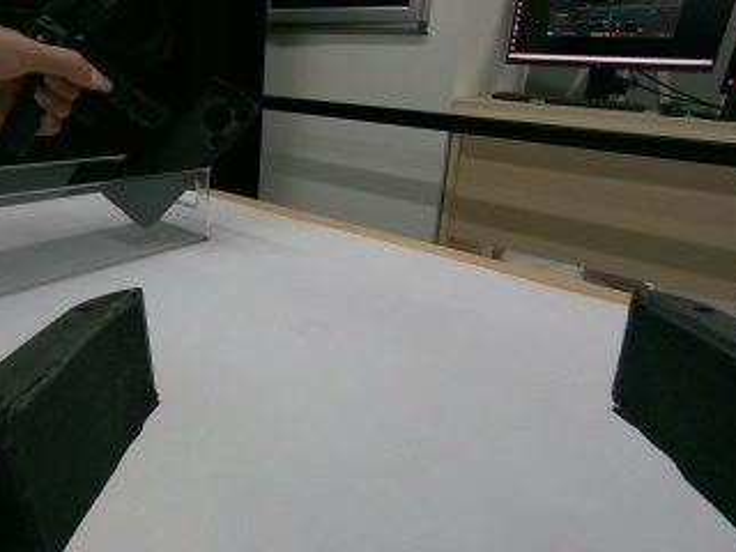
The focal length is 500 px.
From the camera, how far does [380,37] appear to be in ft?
5.009

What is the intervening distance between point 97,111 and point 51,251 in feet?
0.438

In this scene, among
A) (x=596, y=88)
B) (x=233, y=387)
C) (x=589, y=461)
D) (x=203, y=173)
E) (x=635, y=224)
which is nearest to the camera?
(x=589, y=461)

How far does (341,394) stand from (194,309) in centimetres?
14.3

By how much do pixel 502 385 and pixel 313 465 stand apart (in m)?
0.130

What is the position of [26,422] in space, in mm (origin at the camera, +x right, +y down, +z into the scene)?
(-42, 18, 58)

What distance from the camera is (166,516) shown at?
19.0cm

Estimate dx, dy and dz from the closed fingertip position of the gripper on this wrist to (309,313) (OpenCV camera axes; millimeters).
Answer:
(-45, 21, 252)

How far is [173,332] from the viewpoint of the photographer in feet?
1.059

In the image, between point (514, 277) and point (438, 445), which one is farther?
point (514, 277)

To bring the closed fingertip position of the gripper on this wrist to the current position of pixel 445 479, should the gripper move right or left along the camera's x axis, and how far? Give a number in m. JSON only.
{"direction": "right", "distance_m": 0.032}

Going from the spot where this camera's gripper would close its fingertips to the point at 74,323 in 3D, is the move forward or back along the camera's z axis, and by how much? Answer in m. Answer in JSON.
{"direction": "back", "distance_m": 0.036}

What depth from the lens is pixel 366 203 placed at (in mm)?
1737

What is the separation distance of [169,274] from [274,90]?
59.91 inches

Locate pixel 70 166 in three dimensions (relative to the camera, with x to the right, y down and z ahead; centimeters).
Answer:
(-27.6, -10.1, 44.4)

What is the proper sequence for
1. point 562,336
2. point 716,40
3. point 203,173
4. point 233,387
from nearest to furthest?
point 233,387
point 562,336
point 203,173
point 716,40

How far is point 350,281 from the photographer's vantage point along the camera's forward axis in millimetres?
432

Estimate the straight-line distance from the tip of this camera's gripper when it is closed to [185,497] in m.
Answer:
0.143

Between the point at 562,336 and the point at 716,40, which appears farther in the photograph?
the point at 716,40

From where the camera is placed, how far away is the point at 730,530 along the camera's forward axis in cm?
21.4

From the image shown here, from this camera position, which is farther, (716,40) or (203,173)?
(716,40)

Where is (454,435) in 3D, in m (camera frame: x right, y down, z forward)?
(0.043, 0.080, 0.252)

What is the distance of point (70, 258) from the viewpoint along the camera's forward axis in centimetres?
38.4

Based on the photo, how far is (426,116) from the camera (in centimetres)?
122.1

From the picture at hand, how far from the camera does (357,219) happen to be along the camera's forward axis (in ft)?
5.823

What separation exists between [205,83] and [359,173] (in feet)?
4.057

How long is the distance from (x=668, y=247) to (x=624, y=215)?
134 millimetres
